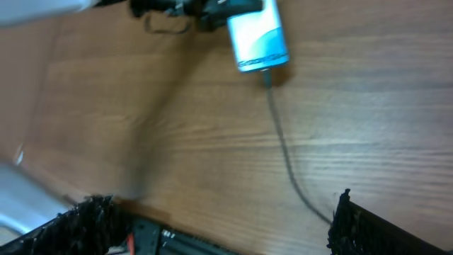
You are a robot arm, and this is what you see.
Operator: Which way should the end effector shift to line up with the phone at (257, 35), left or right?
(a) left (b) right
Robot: (b)
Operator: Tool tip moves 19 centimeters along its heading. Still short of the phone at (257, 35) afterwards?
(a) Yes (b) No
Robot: (a)
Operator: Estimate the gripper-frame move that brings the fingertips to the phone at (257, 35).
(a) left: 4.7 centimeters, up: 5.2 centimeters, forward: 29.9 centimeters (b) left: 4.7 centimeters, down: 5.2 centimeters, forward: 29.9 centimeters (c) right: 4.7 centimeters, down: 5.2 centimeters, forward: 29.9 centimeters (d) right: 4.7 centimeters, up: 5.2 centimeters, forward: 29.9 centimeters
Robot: (d)
